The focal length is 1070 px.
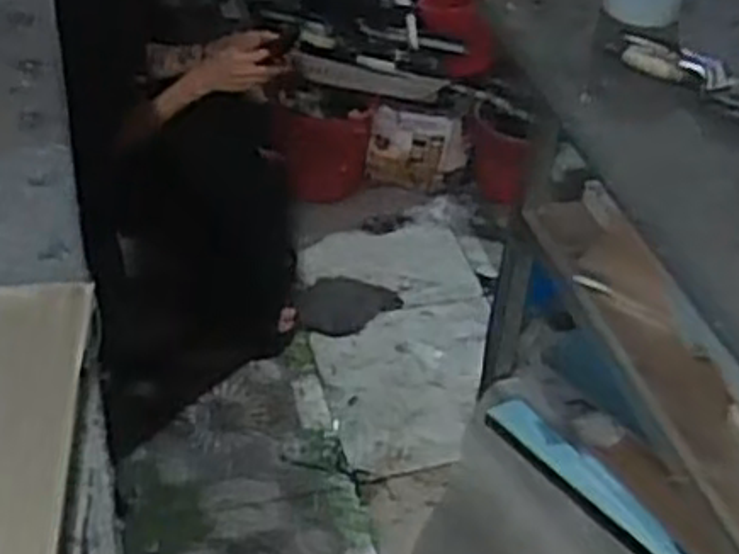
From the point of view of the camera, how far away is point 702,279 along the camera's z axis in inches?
31.63

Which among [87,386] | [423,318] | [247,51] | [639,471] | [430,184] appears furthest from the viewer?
[430,184]

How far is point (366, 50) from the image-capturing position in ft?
7.815

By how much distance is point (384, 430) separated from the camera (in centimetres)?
205.9

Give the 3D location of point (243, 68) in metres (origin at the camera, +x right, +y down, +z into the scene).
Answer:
(-0.203, -0.337, 1.723)

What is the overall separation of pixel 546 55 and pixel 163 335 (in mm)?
1280

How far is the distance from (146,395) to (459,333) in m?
0.644

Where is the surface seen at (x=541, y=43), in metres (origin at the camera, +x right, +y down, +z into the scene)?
(0.169, -0.231, 1.037)

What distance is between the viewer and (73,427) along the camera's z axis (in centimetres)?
77.4

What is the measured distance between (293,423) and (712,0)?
3.948ft

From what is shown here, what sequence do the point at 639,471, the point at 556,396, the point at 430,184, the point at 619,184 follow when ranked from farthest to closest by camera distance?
the point at 430,184, the point at 556,396, the point at 639,471, the point at 619,184

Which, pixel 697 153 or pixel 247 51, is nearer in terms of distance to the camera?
pixel 697 153

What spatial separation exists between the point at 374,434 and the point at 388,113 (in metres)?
0.799

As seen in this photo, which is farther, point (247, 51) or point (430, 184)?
point (430, 184)

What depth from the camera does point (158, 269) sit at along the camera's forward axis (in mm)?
2119

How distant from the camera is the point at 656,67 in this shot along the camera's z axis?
1010 millimetres

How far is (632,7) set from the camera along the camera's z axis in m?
1.111

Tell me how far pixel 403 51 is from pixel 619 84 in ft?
4.822

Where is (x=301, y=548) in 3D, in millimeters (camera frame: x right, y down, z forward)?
(-113, 457, 1834)

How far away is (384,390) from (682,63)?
4.048ft

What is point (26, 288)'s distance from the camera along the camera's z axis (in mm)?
849

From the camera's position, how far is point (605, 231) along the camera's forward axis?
1.193 metres

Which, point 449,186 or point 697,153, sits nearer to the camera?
point 697,153
